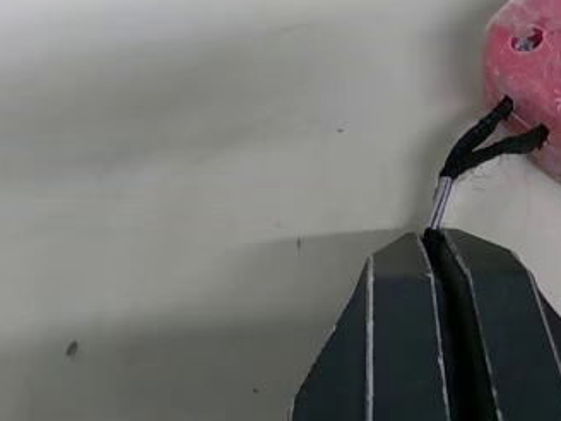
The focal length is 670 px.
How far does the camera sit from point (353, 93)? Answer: 12.1 cm
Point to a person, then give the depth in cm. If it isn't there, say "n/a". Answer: n/a
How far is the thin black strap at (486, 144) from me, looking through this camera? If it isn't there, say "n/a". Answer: 10.8 cm
